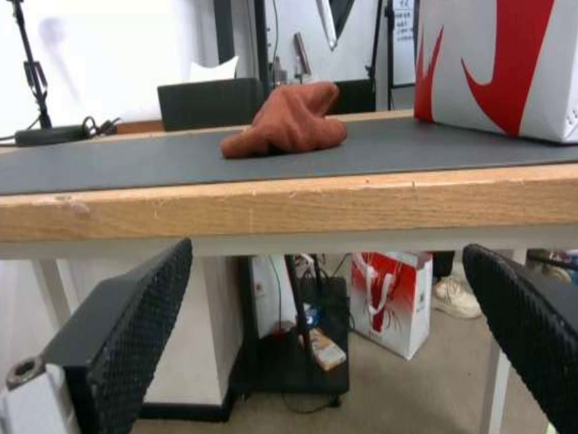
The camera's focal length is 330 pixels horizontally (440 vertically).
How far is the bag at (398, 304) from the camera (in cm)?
131.2
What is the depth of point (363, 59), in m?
2.65
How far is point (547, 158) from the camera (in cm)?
21.5
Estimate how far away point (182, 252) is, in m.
0.12
